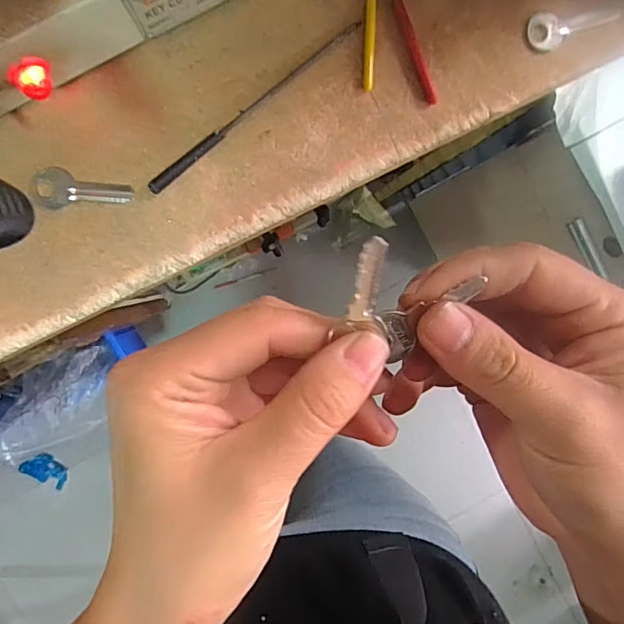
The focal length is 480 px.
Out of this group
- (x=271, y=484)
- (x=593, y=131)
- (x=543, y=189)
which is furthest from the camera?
(x=543, y=189)

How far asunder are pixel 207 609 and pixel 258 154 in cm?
20.5

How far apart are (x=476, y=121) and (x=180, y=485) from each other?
0.23 m

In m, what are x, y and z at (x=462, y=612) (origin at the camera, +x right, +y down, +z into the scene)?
(0.096, 0.192, 0.306)

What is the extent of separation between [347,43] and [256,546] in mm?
238

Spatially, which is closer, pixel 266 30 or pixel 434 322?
pixel 434 322

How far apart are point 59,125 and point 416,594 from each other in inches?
12.94

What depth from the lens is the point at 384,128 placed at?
0.26 m

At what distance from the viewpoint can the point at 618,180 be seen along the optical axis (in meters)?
0.43

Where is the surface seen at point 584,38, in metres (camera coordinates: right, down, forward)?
(0.143, -0.144, 0.253)

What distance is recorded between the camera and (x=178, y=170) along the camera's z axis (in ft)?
0.81

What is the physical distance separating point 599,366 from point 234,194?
0.609ft

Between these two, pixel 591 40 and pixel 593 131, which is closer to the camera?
pixel 591 40

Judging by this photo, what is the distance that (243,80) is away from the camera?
0.817 feet

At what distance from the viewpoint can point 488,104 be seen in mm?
258

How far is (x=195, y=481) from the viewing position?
0.12 meters

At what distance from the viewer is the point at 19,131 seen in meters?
0.24

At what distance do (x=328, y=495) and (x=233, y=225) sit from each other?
0.32 m

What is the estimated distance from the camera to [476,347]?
0.446 ft

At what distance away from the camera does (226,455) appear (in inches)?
4.92

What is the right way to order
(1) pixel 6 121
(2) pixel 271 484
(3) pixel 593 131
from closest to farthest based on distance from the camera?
(2) pixel 271 484
(1) pixel 6 121
(3) pixel 593 131

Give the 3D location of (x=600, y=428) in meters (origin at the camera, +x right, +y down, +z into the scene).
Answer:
(0.081, 0.033, 0.136)

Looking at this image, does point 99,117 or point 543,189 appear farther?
point 543,189
